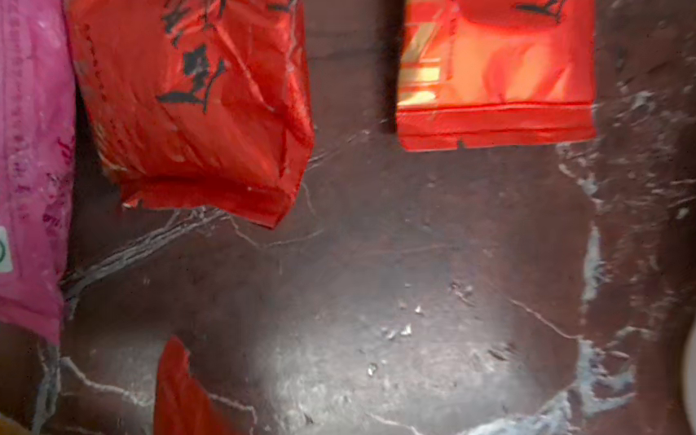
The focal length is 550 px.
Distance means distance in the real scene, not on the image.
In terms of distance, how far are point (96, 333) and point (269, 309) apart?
0.051 meters

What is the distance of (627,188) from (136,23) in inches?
5.89

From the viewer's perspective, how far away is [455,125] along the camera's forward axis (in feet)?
0.530

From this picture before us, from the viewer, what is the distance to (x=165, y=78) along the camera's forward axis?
11.4cm

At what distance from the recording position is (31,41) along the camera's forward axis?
113 millimetres

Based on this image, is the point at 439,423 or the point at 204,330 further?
the point at 439,423

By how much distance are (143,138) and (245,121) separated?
0.083 ft

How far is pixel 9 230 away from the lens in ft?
0.376

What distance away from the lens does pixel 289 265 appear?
16.3cm

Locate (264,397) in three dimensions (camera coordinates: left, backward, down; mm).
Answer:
(27, -165, 50)

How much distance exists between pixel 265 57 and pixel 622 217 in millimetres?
122

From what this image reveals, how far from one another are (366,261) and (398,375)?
0.111ft

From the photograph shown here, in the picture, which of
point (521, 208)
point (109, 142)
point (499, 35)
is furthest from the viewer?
point (521, 208)

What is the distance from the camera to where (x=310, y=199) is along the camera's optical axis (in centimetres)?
16.2

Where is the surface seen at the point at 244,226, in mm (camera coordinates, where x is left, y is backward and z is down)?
(32, -158, 2)

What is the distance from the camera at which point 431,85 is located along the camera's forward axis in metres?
0.157

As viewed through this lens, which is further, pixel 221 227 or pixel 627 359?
pixel 627 359

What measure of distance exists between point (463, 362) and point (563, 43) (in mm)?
89

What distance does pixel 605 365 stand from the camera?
192mm

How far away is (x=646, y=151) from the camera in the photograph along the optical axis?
0.613 feet

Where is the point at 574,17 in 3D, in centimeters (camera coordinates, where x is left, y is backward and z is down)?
(-5.7, -16.0, -5.0)

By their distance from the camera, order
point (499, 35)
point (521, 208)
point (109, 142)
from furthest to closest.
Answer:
point (521, 208)
point (499, 35)
point (109, 142)

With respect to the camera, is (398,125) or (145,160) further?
(398,125)
